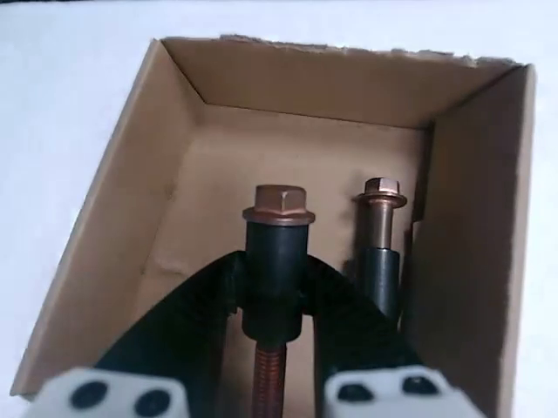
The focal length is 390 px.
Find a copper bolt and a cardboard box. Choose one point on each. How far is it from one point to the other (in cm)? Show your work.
Copper bolt: pixel (280, 205), depth ≈ 12.0 cm
Cardboard box: pixel (227, 115), depth ≈ 21.6 cm
Difference in the image plane ≈ 5.9 cm
Depth difference = 21.6 - 12.0 = 9.6 cm
Straight-line distance = sqrt(difference in the image plane^2 + depth difference^2) = sqrt(5.9^2 + 9.6^2) = 11.3 cm
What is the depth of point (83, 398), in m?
0.071
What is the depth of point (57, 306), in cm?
14.7
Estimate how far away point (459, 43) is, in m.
0.205
